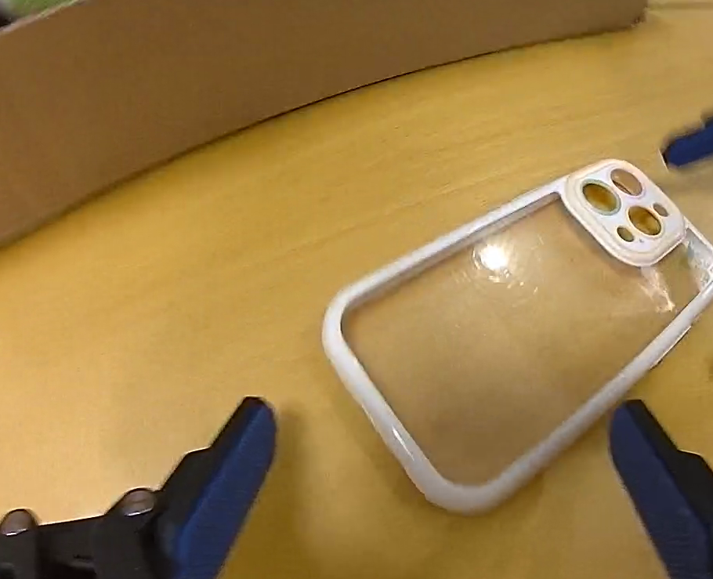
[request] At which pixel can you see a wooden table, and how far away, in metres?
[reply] [135, 342], 0.149m
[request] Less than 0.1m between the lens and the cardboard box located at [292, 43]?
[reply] no
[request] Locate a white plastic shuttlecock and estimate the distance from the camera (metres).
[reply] not visible
